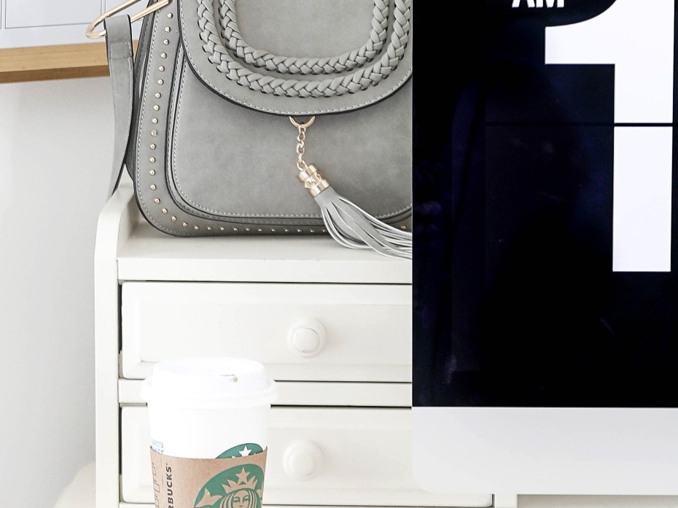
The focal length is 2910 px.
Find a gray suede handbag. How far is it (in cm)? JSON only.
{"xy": [269, 97], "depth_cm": 204.2}
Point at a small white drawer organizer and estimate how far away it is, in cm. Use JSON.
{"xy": [315, 380], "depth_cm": 202.4}
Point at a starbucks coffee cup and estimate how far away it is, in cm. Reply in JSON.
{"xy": [208, 466], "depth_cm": 188.7}
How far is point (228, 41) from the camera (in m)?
2.047
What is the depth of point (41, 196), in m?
2.232
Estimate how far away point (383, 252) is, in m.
2.036
